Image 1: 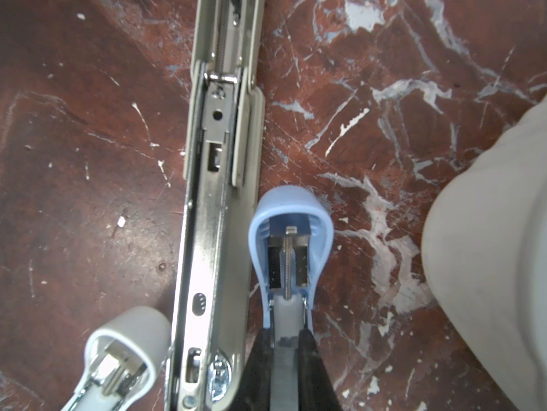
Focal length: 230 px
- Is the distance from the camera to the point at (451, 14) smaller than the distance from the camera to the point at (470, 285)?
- No
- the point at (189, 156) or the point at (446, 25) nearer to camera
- The point at (189, 156)
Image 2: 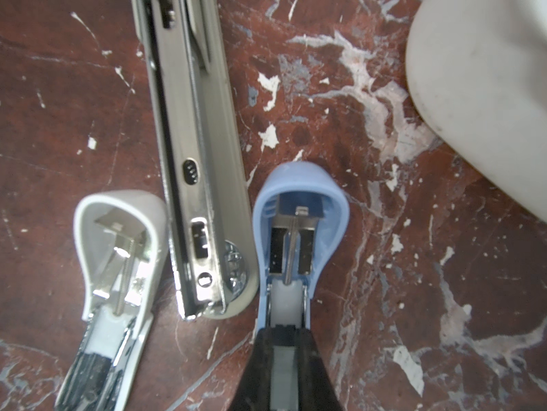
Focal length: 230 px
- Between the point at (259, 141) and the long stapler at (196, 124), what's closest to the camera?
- The long stapler at (196, 124)
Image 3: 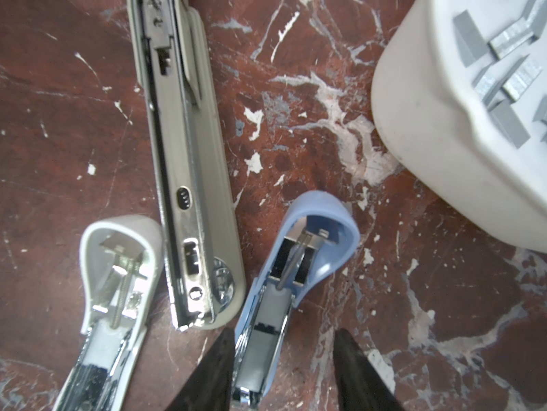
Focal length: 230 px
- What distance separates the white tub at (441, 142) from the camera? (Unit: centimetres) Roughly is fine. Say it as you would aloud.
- Nine centimetres
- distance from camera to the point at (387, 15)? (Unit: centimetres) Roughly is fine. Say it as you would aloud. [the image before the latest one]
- Twelve centimetres
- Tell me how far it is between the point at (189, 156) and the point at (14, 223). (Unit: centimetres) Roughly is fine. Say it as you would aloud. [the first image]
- Eleven centimetres
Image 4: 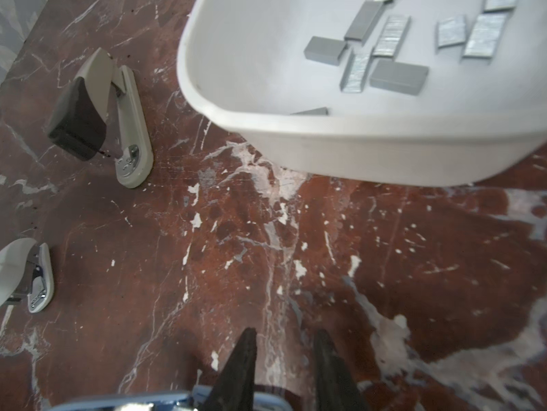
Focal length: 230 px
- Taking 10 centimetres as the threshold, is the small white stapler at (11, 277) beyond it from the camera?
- Yes
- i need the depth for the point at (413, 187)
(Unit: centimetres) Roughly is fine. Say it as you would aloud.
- Eleven centimetres
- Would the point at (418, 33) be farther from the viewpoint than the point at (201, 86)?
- Yes
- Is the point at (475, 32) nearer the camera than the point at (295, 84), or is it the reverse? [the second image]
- The point at (475, 32)
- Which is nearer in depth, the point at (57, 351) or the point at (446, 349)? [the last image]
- The point at (446, 349)
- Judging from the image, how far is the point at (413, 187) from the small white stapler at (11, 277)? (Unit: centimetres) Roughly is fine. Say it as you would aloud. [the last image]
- Twenty-nine centimetres
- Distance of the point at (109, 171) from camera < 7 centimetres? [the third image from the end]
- No
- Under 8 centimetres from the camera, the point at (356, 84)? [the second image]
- No
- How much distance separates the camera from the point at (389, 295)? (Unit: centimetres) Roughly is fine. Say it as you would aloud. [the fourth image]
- Ten centimetres
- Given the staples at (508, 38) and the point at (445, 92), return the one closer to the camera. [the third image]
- The point at (445, 92)
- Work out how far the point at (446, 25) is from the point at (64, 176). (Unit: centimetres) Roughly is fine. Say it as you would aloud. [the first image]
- Twenty-one centimetres
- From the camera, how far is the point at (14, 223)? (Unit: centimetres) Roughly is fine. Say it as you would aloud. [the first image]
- Twelve centimetres
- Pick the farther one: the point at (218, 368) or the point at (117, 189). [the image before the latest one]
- The point at (117, 189)
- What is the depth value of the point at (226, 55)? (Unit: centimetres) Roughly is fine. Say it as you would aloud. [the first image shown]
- Ten centimetres
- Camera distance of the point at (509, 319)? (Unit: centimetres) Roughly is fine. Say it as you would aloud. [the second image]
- Twelve centimetres
